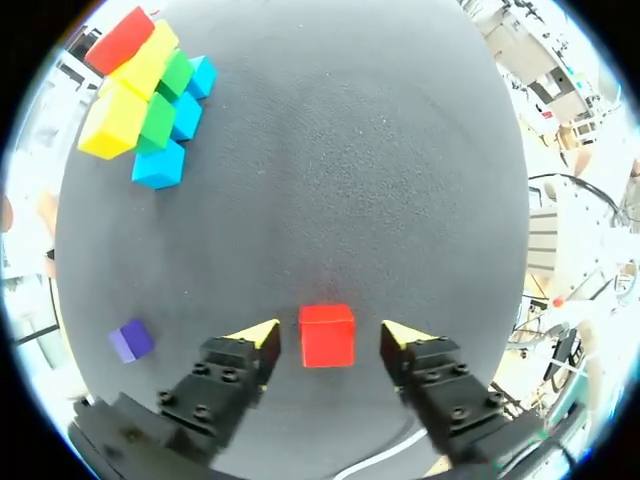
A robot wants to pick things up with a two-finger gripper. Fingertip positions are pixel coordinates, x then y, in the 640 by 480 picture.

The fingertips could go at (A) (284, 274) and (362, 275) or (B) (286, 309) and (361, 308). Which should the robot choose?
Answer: B

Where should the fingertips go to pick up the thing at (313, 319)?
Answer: [[286, 329], [361, 325]]

